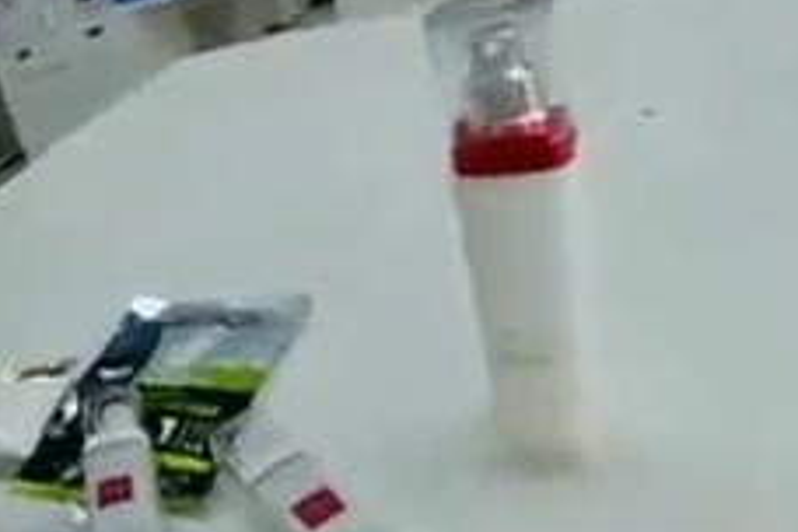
I want to know how far the bottle seen at (512,127) is from the camera. Roughly is fine. Tell me briefly.
=> About 0.20m from the camera.
the bottle seen at (512,127), width
Roughly is fine. Tell me briefly.
=> Looks like 0.04m.
